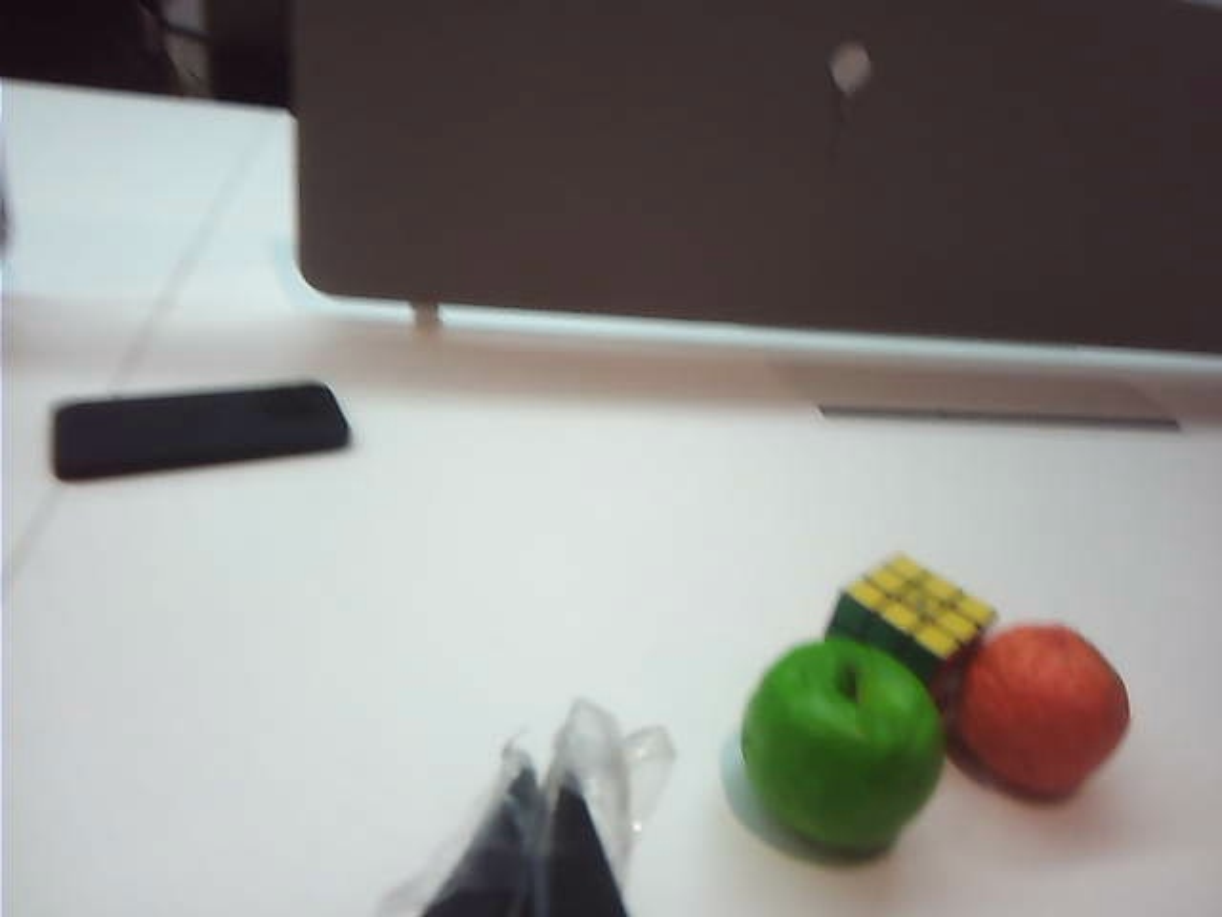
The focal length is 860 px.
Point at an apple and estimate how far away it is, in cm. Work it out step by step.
Pixel: (842, 726)
Edges: (790, 825), (894, 660)
Size in pixels = √((894 − 790)² + (825 − 660)²) = 195 px
Physical size ≈ 7.9 cm
Distance from the camera = focal length × physical size / size in pixels = 860 × 7.9 / 195 = 34.8 cm
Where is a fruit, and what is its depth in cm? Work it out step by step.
Pixel: (1041, 715)
Edges: (982, 764), (1095, 650)
Size in pixels = √((1095 − 982)² + (764 − 650)²) = 161 px
Physical size ≈ 7.2 cm
Distance from the camera = focal length × physical size / size in pixels = 860 × 7.2 / 161 = 38.5 cm
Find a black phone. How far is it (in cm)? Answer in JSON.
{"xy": [107, 438], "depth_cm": 50.7}
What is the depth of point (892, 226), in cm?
76.8
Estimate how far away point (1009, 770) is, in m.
0.39
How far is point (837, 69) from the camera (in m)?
0.68
